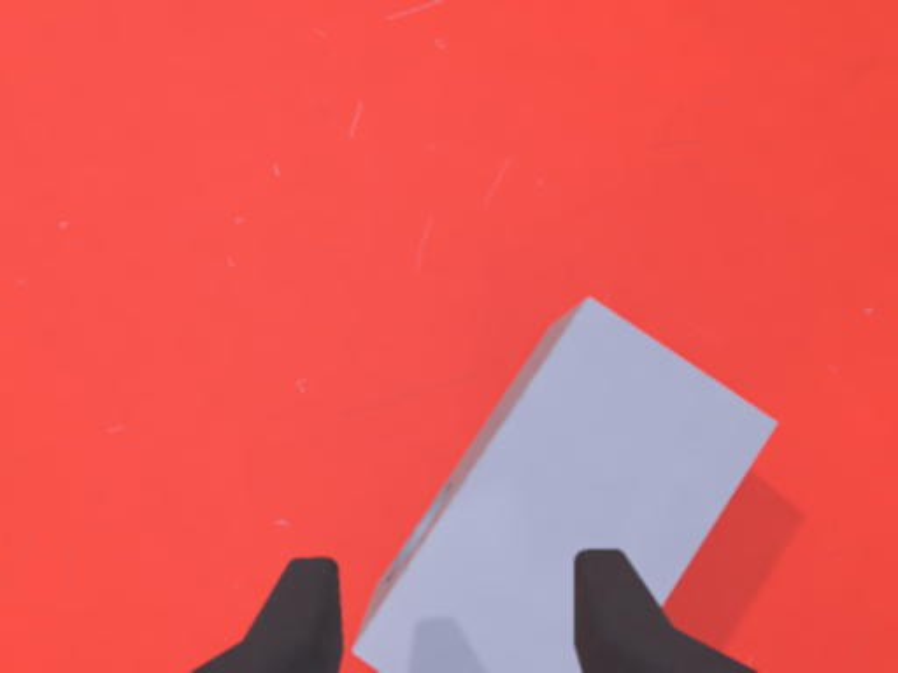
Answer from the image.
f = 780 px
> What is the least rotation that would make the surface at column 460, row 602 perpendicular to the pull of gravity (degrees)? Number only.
0
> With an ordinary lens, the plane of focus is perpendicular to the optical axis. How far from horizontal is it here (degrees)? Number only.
5
